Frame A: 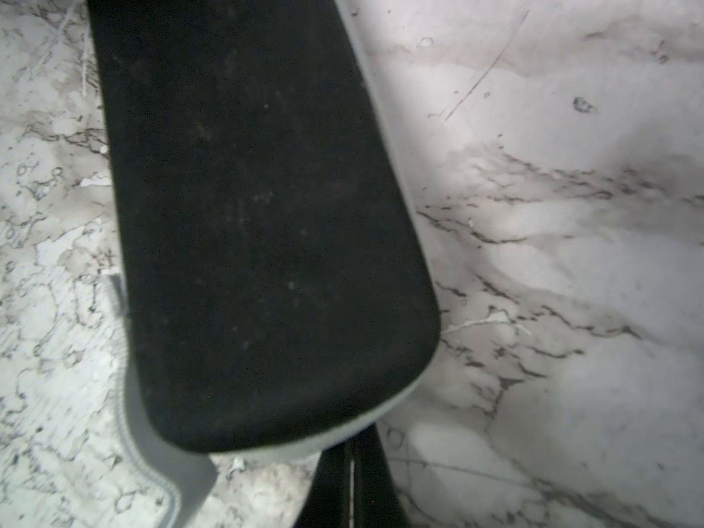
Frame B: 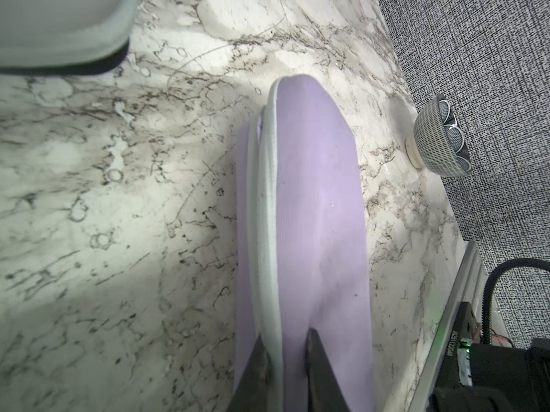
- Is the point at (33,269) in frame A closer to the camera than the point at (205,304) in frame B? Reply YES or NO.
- NO
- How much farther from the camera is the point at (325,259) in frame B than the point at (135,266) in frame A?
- 2.6 centimetres
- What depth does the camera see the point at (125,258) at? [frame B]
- 9.6 centimetres
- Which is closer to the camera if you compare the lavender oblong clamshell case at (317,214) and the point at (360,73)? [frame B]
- The lavender oblong clamshell case at (317,214)
